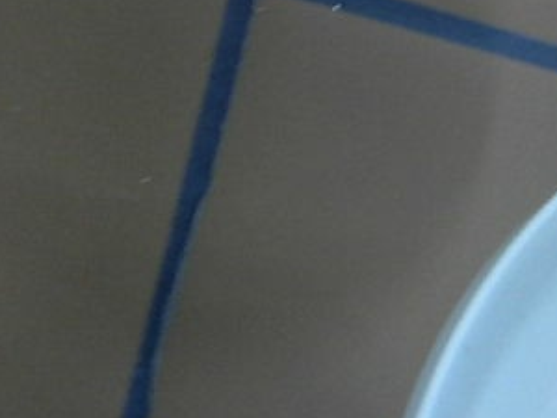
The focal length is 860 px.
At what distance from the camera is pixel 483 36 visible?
31.0 centimetres

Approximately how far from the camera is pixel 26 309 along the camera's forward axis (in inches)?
11.07

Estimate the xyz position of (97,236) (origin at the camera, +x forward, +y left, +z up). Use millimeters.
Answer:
(284, 58, -9)

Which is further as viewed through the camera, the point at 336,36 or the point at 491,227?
the point at 491,227

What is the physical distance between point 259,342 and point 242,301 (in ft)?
0.052

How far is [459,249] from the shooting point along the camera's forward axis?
1.045ft

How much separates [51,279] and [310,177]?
0.301 feet

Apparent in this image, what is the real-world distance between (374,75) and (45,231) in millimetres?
122

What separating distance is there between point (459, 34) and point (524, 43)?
0.027 meters

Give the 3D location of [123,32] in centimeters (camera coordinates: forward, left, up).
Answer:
(27.7, 5.0, 5.7)

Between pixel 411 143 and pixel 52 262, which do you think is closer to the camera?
pixel 52 262

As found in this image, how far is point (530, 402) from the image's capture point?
0.595 ft

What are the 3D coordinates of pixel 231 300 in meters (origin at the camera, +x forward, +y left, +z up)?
(0.298, 0.016, -0.031)

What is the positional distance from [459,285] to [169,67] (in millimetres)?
133

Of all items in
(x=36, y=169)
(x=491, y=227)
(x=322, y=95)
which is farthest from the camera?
(x=491, y=227)

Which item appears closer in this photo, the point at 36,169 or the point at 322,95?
the point at 36,169

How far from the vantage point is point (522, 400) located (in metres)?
0.181

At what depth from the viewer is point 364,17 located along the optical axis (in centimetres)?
29.7

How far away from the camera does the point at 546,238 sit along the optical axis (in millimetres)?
174

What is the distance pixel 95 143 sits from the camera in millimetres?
280

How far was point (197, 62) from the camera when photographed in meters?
0.285

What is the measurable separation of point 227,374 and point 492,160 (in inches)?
4.84

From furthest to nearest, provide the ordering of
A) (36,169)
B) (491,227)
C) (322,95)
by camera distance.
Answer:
1. (491,227)
2. (322,95)
3. (36,169)
